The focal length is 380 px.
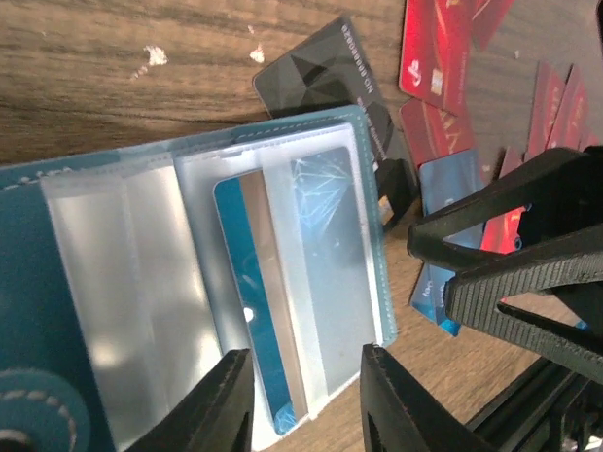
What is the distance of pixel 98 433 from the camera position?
8.0cm

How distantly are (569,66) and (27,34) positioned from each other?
34.7 centimetres

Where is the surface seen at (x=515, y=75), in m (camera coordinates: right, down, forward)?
(0.134, -0.094, 0.236)

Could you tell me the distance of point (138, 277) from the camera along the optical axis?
0.081 meters

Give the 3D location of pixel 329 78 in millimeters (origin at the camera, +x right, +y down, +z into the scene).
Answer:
(10, -55, 142)

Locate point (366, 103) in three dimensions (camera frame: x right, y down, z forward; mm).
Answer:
(26, -50, 155)

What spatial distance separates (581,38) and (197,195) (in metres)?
0.352

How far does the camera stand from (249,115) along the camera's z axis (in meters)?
0.123

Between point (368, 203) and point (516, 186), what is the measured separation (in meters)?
0.062

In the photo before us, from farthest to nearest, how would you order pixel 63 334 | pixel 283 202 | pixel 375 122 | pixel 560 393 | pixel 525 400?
pixel 560 393 > pixel 525 400 > pixel 375 122 > pixel 283 202 > pixel 63 334

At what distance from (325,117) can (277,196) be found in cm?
3.6

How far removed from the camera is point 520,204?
0.503 feet

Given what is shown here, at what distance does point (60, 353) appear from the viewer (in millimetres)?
79

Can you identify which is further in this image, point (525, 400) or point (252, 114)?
point (525, 400)

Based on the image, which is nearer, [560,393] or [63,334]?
[63,334]

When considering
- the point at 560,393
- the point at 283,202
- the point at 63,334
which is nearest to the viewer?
the point at 63,334

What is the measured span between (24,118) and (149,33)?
38 millimetres

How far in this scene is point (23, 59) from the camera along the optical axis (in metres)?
0.086

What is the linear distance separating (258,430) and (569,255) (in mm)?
107

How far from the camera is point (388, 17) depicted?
16.0 centimetres

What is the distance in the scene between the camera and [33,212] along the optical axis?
0.248 feet

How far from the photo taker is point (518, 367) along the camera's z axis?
0.277 meters

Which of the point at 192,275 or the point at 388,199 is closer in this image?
the point at 192,275
